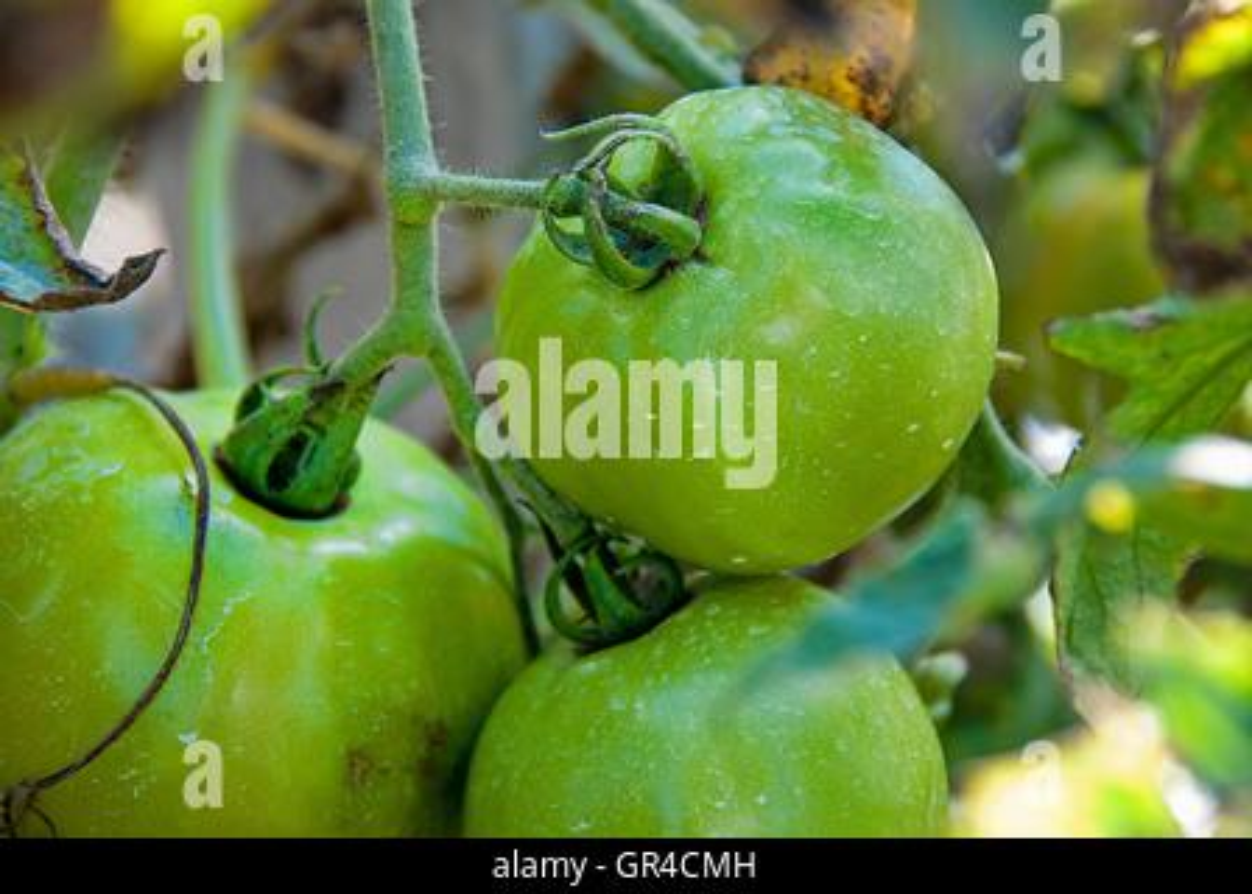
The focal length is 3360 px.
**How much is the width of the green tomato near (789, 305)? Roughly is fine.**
7 centimeters

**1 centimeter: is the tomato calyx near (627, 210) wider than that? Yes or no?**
yes

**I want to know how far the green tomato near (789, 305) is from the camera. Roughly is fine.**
48 centimeters

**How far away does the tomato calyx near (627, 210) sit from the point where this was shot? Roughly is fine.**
49 centimeters

